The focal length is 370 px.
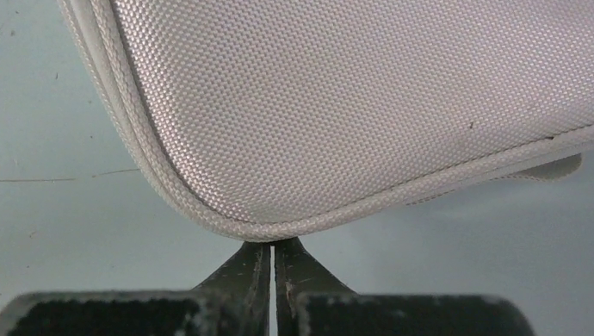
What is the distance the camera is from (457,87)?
0.358 feet

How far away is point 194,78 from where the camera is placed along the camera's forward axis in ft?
0.319

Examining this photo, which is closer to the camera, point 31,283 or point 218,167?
point 218,167

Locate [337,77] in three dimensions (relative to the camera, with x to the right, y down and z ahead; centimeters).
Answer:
(1.1, -2.5, 10.5)

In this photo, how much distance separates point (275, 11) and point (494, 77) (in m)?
0.066

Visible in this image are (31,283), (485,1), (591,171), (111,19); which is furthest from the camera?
(591,171)

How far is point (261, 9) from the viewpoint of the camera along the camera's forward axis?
100mm

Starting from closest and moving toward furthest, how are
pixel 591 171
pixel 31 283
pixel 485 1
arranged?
pixel 485 1, pixel 31 283, pixel 591 171

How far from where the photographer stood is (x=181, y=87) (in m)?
0.096

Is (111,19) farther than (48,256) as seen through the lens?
No

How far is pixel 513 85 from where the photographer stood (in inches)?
4.39

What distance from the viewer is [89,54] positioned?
95mm

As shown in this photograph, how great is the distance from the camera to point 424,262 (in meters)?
0.221

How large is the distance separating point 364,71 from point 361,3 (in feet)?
0.062

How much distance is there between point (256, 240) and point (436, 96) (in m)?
0.066

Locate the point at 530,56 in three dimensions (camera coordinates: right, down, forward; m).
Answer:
(0.068, -0.032, 0.113)

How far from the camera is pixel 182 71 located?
96 millimetres

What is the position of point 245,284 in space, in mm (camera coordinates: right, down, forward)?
(-12, 26, 81)

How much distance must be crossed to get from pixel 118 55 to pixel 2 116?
12.6cm

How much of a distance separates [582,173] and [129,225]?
0.267m

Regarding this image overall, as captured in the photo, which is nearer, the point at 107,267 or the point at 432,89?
the point at 432,89

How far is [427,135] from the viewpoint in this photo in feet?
0.354

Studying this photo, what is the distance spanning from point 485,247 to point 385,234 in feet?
0.215
